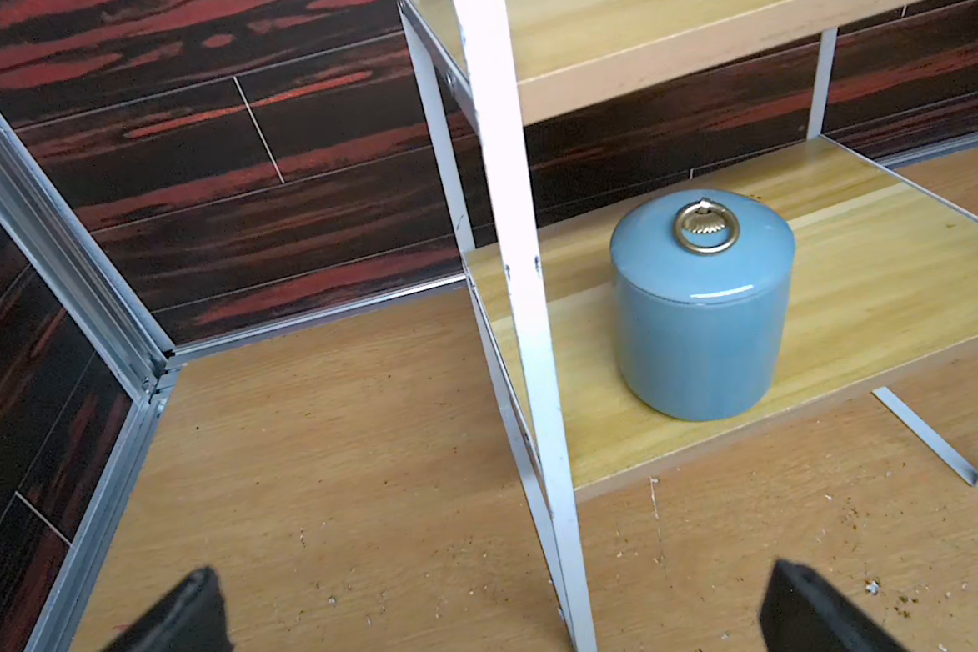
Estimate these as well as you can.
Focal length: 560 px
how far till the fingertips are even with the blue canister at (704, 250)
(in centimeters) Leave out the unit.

13.5

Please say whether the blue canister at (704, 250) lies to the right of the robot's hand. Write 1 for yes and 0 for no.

1

